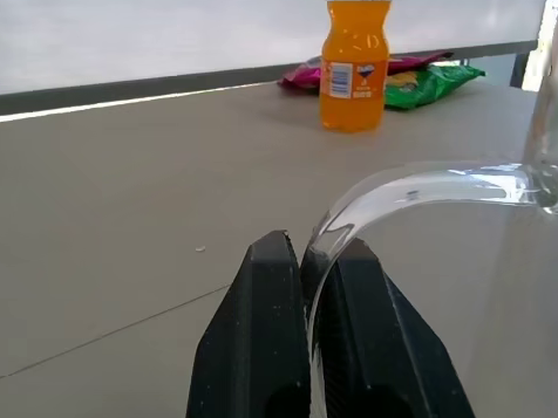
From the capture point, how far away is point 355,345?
6.4 cm

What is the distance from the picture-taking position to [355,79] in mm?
445

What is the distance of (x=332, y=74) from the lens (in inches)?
17.83

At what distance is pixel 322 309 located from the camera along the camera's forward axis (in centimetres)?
7.8

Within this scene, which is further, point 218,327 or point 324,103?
point 324,103

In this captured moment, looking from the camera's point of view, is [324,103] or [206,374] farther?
[324,103]

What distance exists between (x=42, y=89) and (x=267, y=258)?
653mm

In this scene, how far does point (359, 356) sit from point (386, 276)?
17 millimetres

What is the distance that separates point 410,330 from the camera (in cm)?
6.7

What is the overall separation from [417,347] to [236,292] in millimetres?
27

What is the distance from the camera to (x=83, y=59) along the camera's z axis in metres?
0.638

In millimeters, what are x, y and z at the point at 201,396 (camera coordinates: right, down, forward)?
(-10, 25, 60)

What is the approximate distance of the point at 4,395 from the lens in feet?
0.496

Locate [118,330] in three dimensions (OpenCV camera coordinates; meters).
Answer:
(-0.065, 0.050, 0.184)

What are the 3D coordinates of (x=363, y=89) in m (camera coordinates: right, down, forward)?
(0.081, -0.115, 0.450)

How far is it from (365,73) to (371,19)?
0.158ft

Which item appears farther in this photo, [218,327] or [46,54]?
[46,54]

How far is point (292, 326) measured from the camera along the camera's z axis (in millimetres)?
63

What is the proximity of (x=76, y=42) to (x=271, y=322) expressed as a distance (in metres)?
0.675

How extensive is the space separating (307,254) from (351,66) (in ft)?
1.288

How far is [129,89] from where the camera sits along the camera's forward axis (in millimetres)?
686
